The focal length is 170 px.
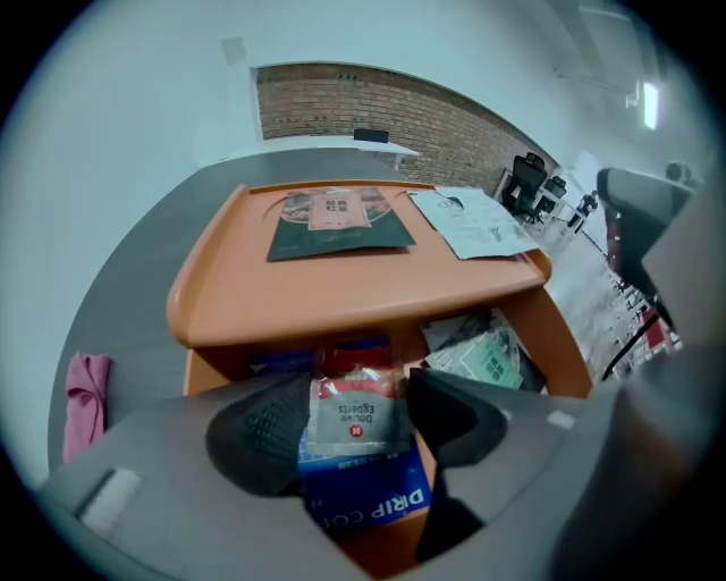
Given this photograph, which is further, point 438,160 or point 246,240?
point 438,160

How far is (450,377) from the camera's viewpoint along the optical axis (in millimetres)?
69

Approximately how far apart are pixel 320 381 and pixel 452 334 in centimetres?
10.4

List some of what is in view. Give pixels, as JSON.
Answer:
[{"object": "small silver foil packet", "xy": [354, 420]}]

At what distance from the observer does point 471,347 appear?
4.60 inches

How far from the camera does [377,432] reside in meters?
0.08

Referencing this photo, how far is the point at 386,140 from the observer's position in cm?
96.5

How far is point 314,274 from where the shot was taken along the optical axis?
0.259ft

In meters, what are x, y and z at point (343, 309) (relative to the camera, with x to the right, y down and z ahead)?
(-0.006, 0.008, 0.069)

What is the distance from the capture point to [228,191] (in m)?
0.31

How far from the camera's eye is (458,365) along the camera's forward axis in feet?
0.35

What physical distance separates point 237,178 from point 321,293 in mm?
523

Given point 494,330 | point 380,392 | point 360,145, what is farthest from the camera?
point 360,145

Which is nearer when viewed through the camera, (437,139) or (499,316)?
(499,316)

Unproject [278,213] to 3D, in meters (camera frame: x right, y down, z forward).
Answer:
(-0.057, -0.054, 0.111)

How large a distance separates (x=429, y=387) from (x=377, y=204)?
12.3 centimetres

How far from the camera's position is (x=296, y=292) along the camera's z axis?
0.236ft

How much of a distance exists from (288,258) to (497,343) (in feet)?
0.56
